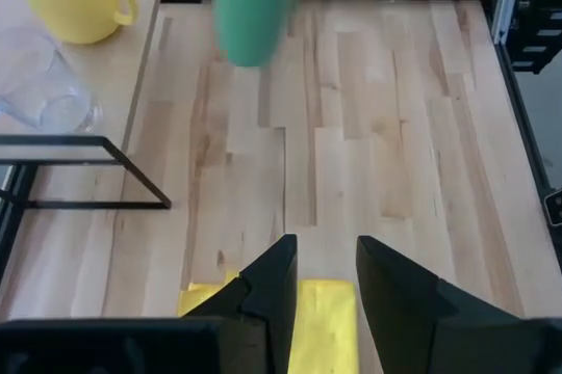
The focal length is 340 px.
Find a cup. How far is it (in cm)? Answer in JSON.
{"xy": [18, 74], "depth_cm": 29.8}
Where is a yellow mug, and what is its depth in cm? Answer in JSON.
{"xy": [82, 21], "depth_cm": 35.2}
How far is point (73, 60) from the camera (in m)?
0.374
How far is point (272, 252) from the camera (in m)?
0.090
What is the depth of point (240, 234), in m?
0.457
